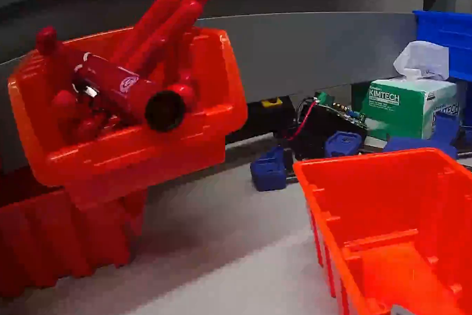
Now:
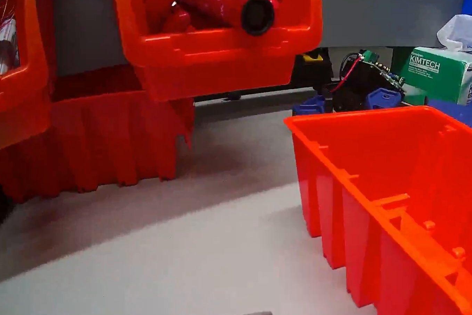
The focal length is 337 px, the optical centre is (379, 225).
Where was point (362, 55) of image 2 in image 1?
[317, 98]
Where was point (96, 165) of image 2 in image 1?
[51, 261]
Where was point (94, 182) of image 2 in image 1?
[52, 278]
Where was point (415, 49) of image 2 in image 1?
[373, 83]
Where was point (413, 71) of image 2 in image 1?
[374, 106]
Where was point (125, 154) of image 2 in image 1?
[76, 248]
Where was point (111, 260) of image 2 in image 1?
out of view
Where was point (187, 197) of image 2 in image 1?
[142, 286]
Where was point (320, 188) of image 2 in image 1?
moved
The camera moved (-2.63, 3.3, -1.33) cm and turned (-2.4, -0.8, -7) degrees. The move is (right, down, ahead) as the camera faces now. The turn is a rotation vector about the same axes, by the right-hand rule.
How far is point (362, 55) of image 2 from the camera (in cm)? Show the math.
In image 1: (317, 98)
Lens distortion: too large to triangulate
Depth ≈ 38.6 cm
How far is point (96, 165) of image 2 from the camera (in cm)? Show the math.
In image 1: (51, 261)
Lens distortion: too large to triangulate
Depth ≈ 22.1 cm
